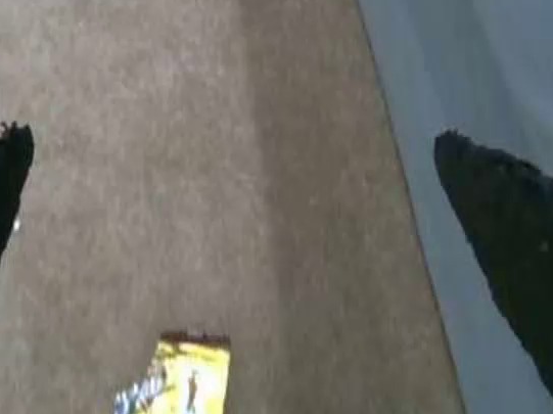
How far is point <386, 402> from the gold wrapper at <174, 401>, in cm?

15.0 centimetres

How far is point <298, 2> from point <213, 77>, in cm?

11.7 centimetres

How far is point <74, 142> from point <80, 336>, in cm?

14.0 centimetres

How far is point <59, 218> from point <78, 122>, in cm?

7.7 centimetres

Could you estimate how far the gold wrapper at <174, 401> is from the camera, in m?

0.334 metres

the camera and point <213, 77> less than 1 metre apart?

yes

